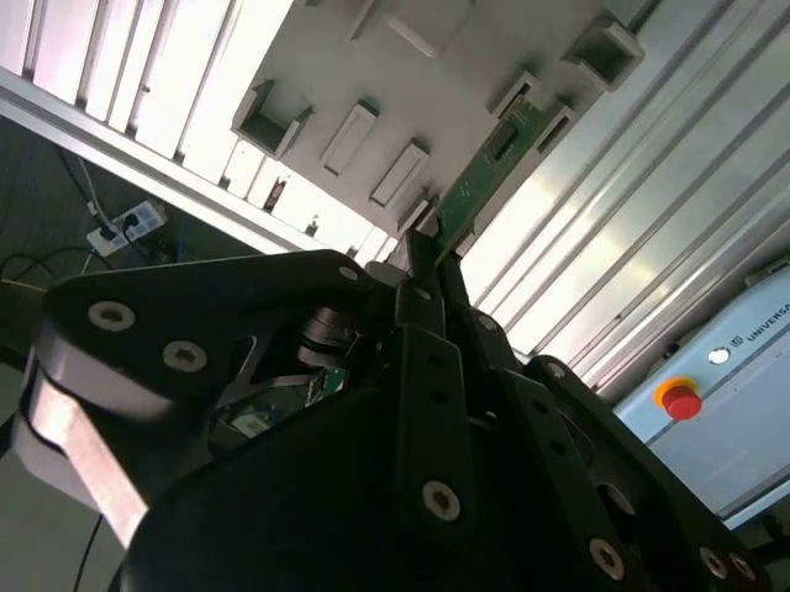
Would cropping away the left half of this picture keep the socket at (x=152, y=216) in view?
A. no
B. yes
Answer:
A
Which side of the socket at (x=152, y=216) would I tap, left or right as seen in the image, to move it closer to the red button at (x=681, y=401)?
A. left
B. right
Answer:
A
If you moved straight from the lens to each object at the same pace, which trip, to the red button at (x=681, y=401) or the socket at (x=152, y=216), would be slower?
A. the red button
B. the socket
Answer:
B
